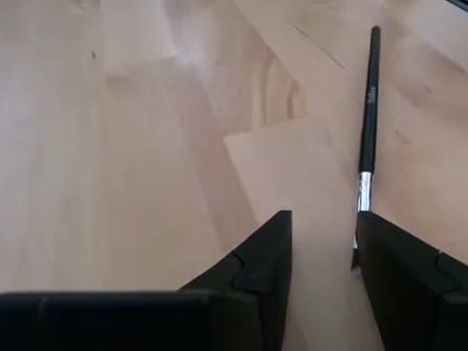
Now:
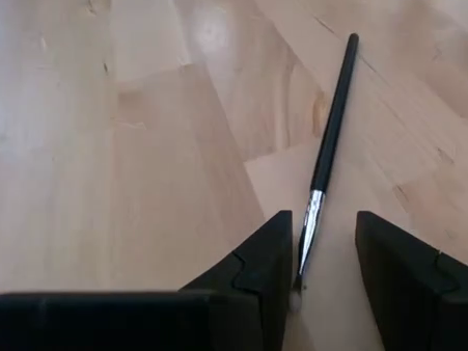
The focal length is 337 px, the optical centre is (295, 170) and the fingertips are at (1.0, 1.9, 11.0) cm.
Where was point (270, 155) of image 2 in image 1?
[248, 132]
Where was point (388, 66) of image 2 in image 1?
[355, 65]
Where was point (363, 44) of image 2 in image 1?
[335, 47]
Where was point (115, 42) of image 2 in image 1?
[104, 34]
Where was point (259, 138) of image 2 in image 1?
[238, 119]
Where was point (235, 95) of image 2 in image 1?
[216, 83]
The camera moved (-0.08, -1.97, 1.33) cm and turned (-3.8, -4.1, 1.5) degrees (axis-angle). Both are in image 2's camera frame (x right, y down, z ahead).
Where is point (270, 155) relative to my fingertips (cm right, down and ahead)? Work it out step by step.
Match in image 1: (248, 132)
Lens distortion: small
Without the rotation = (248, 132) rotated by (3.8, 4.1, -1.5) degrees = (271, 110)
Parallax in y = 110 − 155 = -45 px
Pixels from centre = 110 − 170 = -60 px
Depth = (focal length × move down − pixels from centre × move ahead) ÷ parallax = (337 × (-1.97) − (-60) × 1.33) ÷ (-45) = (-663.89 − (-79.8)) ÷ (-45) = -584.09 ÷ (-45) = 13.0 cm
Right of the camera = (x − centre x) × depth ÷ focal length = (270 − 295) × 13.0 ÷ 337 = -1.0 cm
Down from the camera = (y − centre y) × depth ÷ focal length = (155 − 170) × 13.0 ÷ 337 = -0.6 cm
Offset = (right, down, depth) − fingertips = (-1.0, -0.6, 13.0) − (1.0, 1.9, 11.0) = (-2.0, -2.5, 2.0) cm
Between the fingers? no
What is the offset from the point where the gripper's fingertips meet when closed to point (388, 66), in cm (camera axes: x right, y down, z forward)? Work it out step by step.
Match in image 1: (355, 65)
Lens distortion: small
Without the rotation = (355, 65) rotated by (3.8, 4.1, -1.5) degrees = (379, 36)
Parallax in y = 36 − 66 = -30 px
Pixels from centre = 36 − 170 = -134 px
Depth = (focal length × move down − pixels from centre × move ahead) ÷ parallax = (337 × (-1.97) − (-134) × 1.33) ÷ (-30) = (-663.89 − (-178.22)) ÷ (-30) = -485.67 ÷ (-30) = 16.2 cm
Right of the camera = (x − centre x) × depth ÷ focal length = (388 − 295) × 16.2 ÷ 337 = 4.5 cm
Down from the camera = (y − centre y) × depth ÷ focal length = (66 − 170) × 16.2 ÷ 337 = -5.0 cm
Offset = (right, down, depth) − fingertips = (4.5, -5.0, 16.2) − (1.0, 1.9, 11.0) = (3.5, -6.9, 5.2) cm
Between the fingers? no
